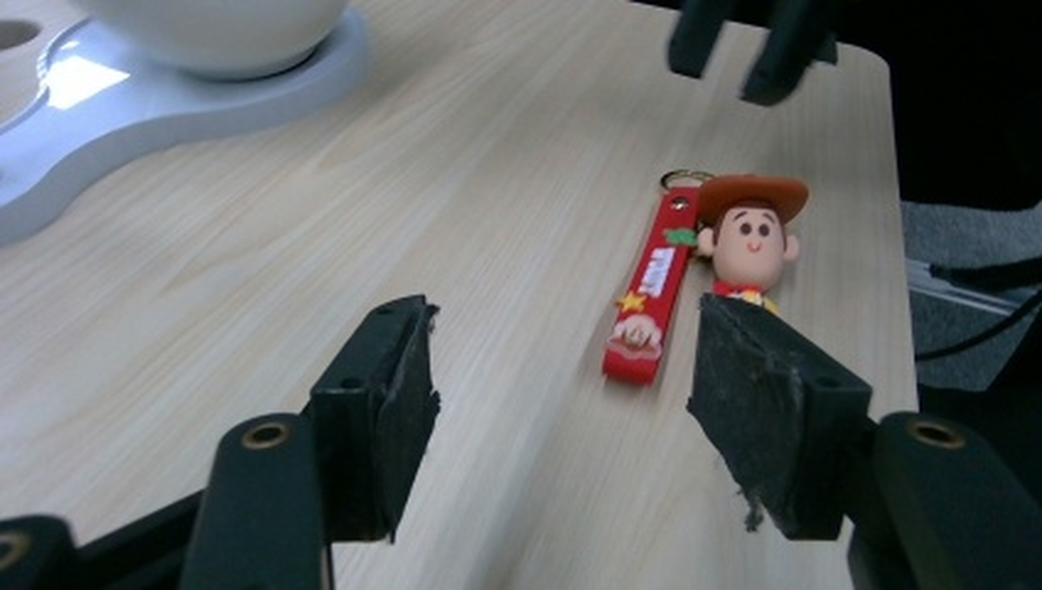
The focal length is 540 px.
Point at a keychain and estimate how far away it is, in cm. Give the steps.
Position in the image: (645, 303)
Opposite edges: (638, 269), (680, 281)
Size in pixels = sqrt((680 - 638)**2 + (281 - 269)**2) = 44 px
Actual size ~ 1.6 cm
Distance = focal length * actual size / size in pixels = 540 * 1.6 / 44 = 19.6 cm
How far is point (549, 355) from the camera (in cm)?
18.3
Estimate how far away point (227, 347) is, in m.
0.181
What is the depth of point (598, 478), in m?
0.156
